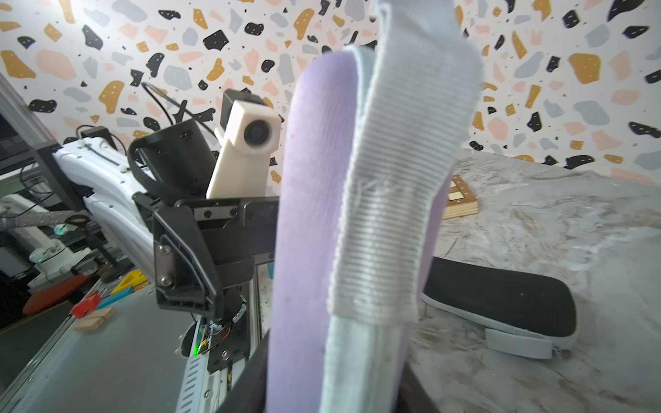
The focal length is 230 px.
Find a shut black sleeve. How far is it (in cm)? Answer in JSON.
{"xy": [501, 300], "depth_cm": 28.3}
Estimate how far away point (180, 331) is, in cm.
48.3
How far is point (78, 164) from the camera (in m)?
0.297
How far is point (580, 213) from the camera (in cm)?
39.7
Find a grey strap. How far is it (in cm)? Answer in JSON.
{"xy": [392, 179], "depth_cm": 5.1}
